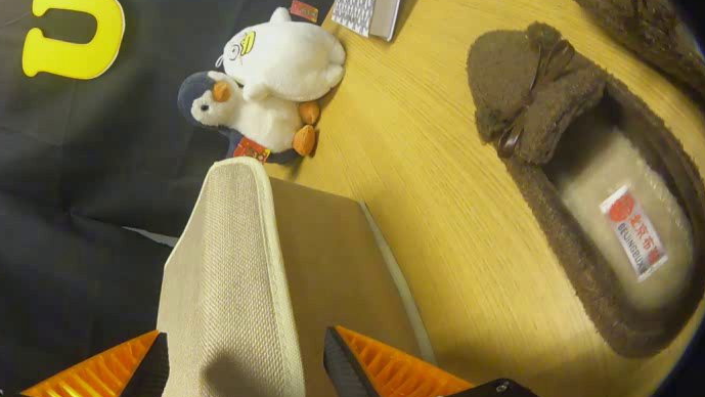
Q1. how far away is the table seen at (429, 129) from point (486, 307)
[cm]
A1. ~19.6 cm

Q2. Is point (156, 174) more in the foreground than the table seen at (429, 129)? Yes or no?
A2. no

Q3. Seen from the camera, which is farther off, point (486, 307) or point (18, 3)?
A3. point (18, 3)

Q4. Please verify whether the lens is less than 30 cm from point (267, 123). Yes or no?
A4. no

